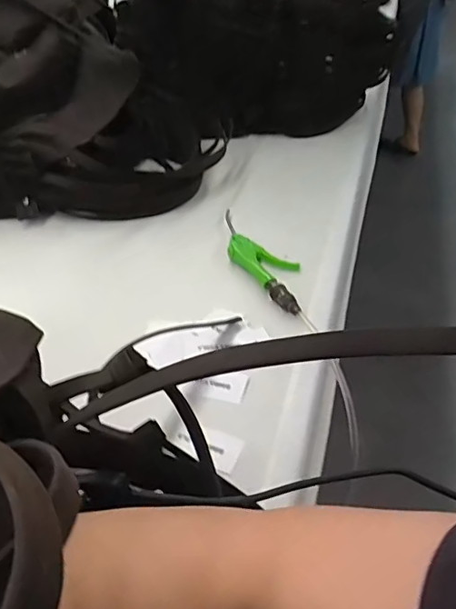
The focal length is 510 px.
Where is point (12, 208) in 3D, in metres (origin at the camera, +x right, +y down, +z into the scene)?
(-0.358, -0.159, 0.846)

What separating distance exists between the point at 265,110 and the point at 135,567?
104.9 centimetres

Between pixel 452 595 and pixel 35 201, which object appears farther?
pixel 35 201

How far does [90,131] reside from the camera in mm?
888

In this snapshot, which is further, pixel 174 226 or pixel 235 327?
pixel 174 226

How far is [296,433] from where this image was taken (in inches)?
20.96

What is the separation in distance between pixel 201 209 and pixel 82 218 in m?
0.208

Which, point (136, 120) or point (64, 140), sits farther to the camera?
point (136, 120)

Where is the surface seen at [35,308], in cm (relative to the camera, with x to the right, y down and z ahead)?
(-27.0, 0.6, 71.6)

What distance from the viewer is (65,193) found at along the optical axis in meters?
0.846

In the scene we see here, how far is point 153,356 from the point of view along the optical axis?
61.6 cm

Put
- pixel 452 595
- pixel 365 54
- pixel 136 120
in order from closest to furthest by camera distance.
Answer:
pixel 452 595, pixel 136 120, pixel 365 54

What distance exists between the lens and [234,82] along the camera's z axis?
1059mm

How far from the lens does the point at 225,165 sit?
104.1cm

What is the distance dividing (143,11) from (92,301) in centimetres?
64.8

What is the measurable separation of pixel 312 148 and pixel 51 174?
0.482m

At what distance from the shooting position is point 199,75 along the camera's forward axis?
3.384 feet

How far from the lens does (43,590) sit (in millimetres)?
135

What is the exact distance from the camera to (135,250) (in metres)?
0.813

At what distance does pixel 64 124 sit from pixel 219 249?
1.226 ft

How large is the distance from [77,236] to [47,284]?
0.383ft

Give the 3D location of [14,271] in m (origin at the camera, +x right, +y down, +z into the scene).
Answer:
(-0.321, -0.050, 0.767)

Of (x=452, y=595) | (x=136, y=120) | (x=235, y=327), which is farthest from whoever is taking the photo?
(x=136, y=120)
